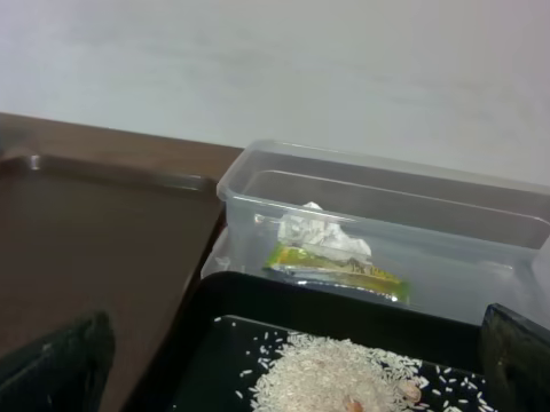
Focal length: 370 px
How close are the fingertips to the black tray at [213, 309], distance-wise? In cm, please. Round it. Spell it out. twenty-two centimetres
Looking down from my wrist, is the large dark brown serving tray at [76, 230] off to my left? yes
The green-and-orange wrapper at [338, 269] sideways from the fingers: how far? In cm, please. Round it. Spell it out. four centimetres right
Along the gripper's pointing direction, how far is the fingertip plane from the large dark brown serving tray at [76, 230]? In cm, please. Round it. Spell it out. twenty-seven centimetres
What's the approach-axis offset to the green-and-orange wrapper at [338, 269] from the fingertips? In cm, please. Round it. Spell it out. twenty-one centimetres
